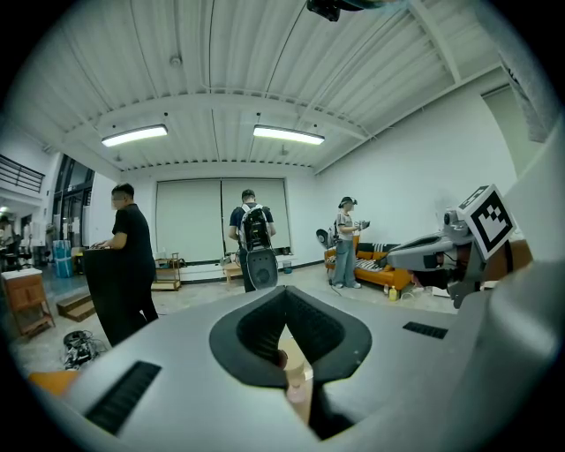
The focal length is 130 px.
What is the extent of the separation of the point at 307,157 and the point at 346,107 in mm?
1857

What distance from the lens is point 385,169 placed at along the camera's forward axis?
2146 mm

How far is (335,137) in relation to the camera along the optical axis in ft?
8.41

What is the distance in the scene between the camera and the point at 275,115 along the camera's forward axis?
74.19 inches

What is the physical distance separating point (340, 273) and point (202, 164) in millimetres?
4073

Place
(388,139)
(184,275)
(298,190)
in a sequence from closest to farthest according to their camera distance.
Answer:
(388,139) → (184,275) → (298,190)

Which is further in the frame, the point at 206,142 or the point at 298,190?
the point at 298,190

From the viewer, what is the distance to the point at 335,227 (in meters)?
2.17

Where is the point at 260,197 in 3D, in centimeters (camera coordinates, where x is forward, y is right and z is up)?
(376.8, -64.4, 77.3)

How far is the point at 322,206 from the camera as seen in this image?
162.16 inches

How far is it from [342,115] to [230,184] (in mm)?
3121

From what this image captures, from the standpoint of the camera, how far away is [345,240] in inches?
81.77

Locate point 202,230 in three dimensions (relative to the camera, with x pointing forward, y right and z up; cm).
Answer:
(319.2, -212.0, -18.1)

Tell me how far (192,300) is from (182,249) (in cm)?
160.0

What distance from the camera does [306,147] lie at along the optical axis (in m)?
3.02

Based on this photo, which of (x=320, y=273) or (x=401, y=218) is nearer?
(x=401, y=218)

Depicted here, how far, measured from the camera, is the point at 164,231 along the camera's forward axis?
2815 mm
